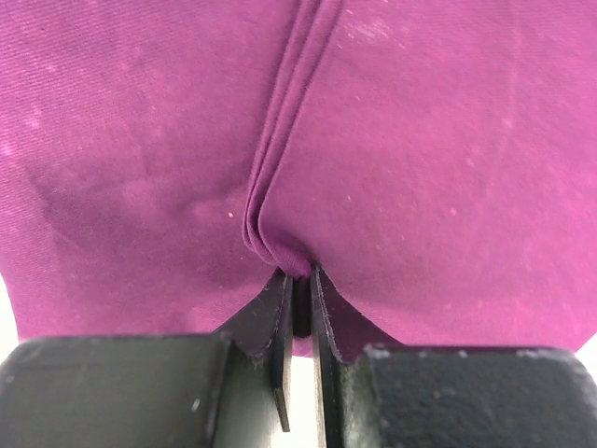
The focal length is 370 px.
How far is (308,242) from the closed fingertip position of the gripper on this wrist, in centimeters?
2.4

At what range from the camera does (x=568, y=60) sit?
4.02 inches

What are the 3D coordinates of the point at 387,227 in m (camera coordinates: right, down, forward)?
(0.029, -0.001, 0.130)

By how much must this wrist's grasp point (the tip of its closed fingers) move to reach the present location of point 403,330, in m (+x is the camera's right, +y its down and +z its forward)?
(0.043, 0.025, 0.008)

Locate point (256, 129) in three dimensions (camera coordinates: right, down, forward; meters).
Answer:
(-0.014, -0.029, 0.107)

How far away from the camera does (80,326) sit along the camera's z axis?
5.41 inches

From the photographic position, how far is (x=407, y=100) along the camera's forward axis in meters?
0.106

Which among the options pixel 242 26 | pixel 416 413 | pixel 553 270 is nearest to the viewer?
pixel 416 413

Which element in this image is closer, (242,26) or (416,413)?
(416,413)

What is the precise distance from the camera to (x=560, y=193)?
128mm

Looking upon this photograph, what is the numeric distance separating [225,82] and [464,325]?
0.134 m

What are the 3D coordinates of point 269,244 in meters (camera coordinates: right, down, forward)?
(-0.012, 0.005, 0.124)

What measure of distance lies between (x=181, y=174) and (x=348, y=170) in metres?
0.052

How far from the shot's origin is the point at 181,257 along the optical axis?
0.431ft

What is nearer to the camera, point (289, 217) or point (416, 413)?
point (416, 413)

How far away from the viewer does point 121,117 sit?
0.101 metres

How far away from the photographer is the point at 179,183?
114 mm

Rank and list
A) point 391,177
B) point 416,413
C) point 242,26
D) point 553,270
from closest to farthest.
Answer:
point 416,413 → point 242,26 → point 391,177 → point 553,270

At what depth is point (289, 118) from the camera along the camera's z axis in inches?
4.15

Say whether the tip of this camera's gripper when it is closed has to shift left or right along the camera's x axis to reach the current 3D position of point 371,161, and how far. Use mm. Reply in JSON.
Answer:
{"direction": "right", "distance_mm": 22}

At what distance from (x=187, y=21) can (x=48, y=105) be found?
0.144 feet

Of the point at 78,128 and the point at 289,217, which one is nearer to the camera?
the point at 78,128

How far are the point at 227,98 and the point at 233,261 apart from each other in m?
0.059

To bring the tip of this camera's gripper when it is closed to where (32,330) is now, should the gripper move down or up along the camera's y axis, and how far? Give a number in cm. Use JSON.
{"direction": "down", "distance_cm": 1.9}

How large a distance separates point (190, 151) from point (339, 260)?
6.4cm

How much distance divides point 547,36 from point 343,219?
0.077 meters

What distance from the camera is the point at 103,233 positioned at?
12.1 cm
